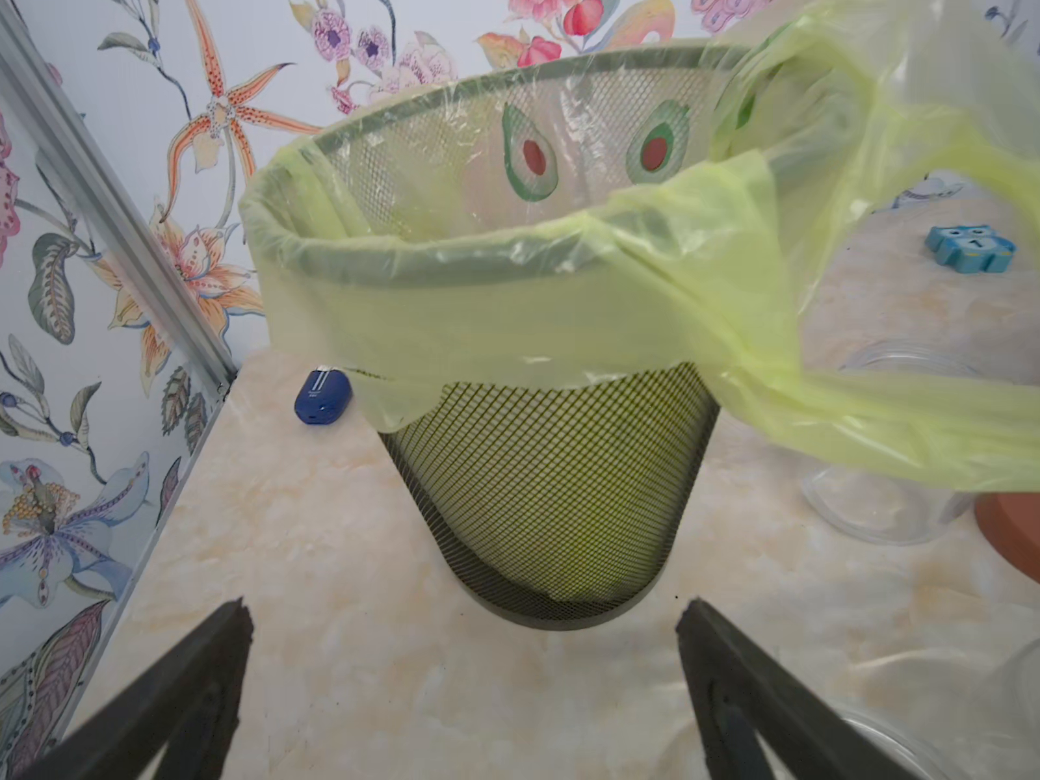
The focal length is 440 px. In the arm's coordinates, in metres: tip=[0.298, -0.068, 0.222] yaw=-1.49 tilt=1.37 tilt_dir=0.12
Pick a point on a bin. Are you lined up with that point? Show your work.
Bin: pixel (550, 486)
Spot straight below the gripper: below the image
Offset right in the image ≈ 0.027 m
Offset up in the image ≈ 0.077 m
Image right, in the arm's axes = (cos(yaw), sin(yaw)) = (cos(-1.49), sin(-1.49)) = (0.081, -0.997)
Image up, in the arm's axes = (-sin(yaw), cos(yaw)) = (0.997, 0.081)
Move = offset right × image right + offset up × image up = 0.027 × (0.081, -0.997) + 0.077 × (0.997, 0.081) = (0.079, -0.021) m
New position = tip + move = (0.298, -0.068) + (0.079, -0.021) = (0.377, -0.089) m
Distance to move = √(0.079² + (-0.021)²) = 0.082 m
Lined up (within 0.02 m)? 0.082 ≥ 0.02, so no
